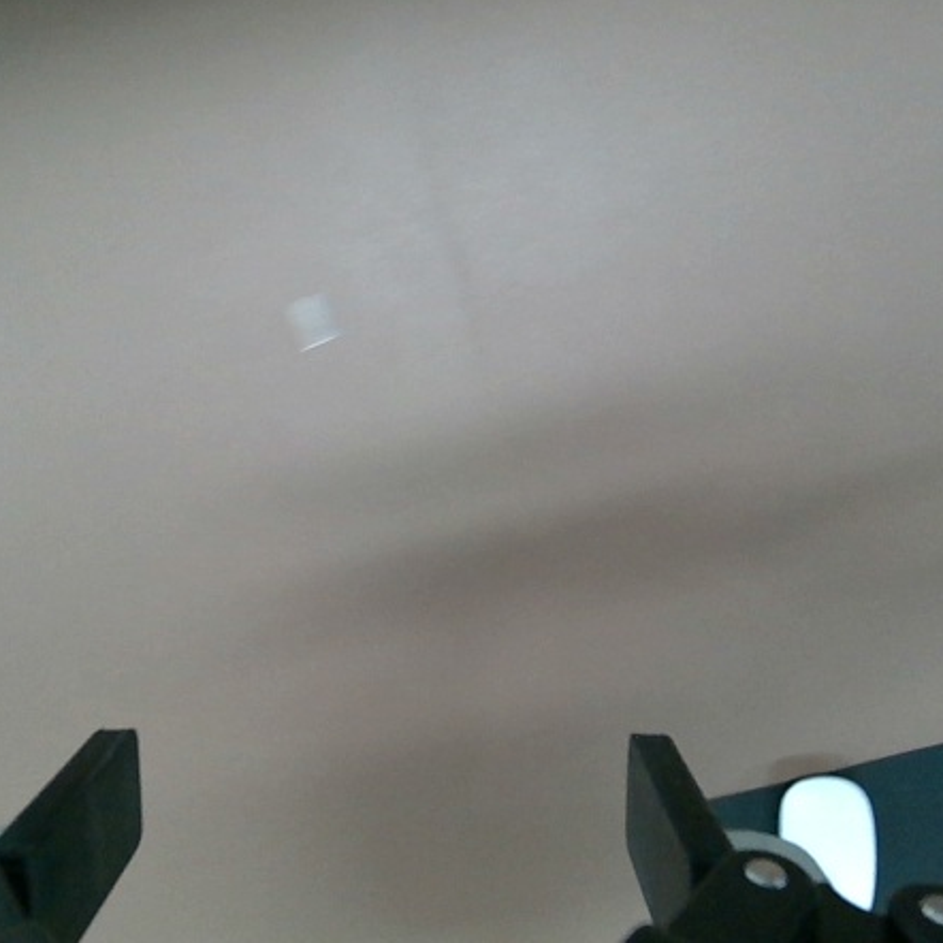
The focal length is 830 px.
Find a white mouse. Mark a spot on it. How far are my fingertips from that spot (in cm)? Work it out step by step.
Where the fingertips would meet: pixel (385, 752), depth ≈ 16.4 cm
White mouse: pixel (826, 835), depth ≈ 53.9 cm
Ahead = object depth - fingertip depth = 53.9 - 16.4 = 37.5 cm
Right of the fingertips ≈ 26.6 cm
Down from the fingertips ≈ 19.8 cm
Straight-line distance = sqrt(ahead^2 + right^2 + down^2) = sqrt(37.5^2 + 26.6^2 + 19.8^2) = 50.1 cm
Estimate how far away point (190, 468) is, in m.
0.54
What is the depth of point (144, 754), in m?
0.57
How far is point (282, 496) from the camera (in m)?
0.54
